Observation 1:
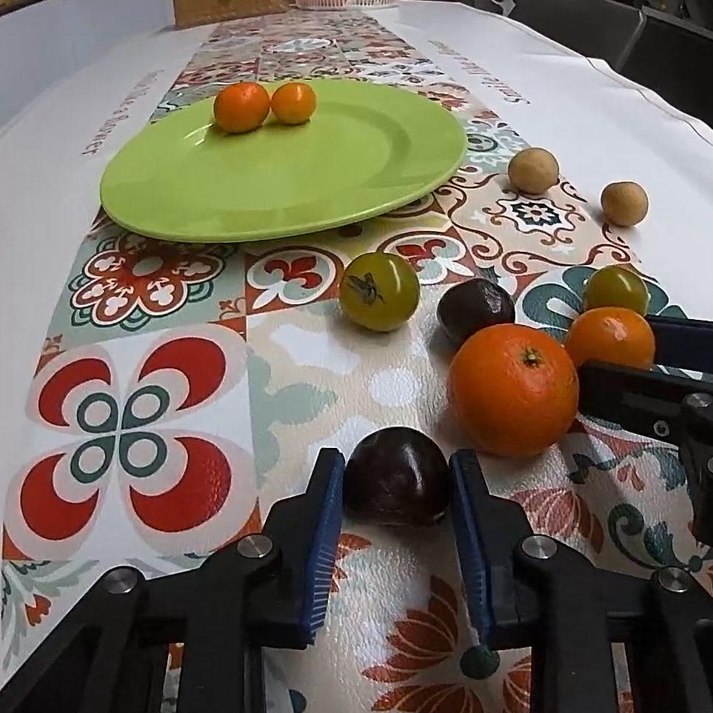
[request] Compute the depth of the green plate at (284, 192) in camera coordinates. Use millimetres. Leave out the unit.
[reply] 225
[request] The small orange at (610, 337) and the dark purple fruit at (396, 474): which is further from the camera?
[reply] small orange
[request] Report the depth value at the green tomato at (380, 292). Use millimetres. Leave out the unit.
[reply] 154
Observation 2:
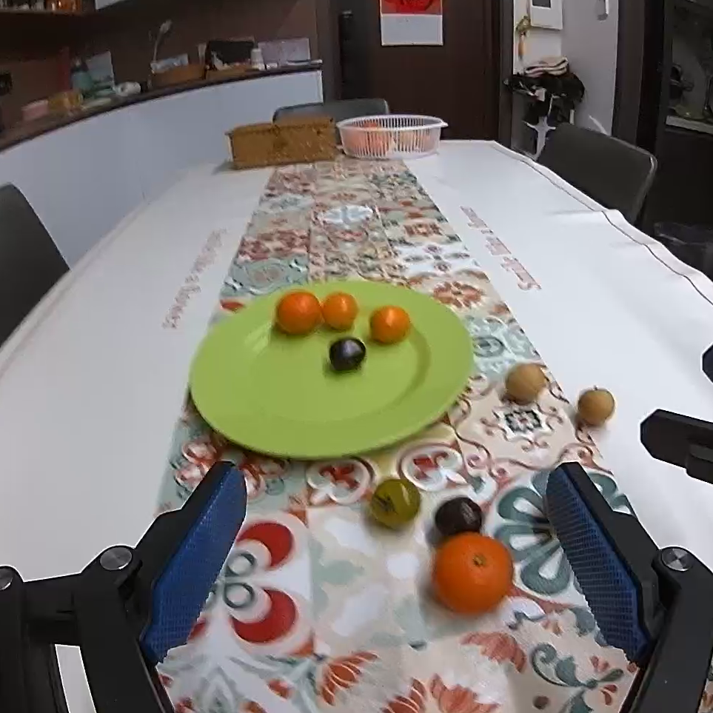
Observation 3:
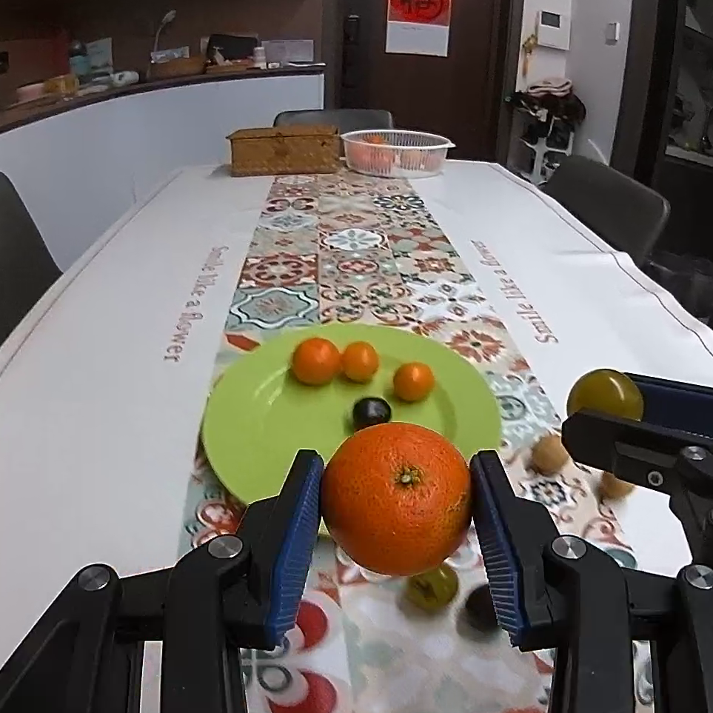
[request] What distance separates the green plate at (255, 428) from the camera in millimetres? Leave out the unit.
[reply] 321
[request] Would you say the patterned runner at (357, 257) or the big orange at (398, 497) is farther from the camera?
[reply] patterned runner
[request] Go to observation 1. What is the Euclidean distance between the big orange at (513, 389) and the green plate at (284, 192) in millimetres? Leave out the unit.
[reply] 167
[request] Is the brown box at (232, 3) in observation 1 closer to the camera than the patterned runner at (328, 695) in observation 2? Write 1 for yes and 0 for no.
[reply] 0
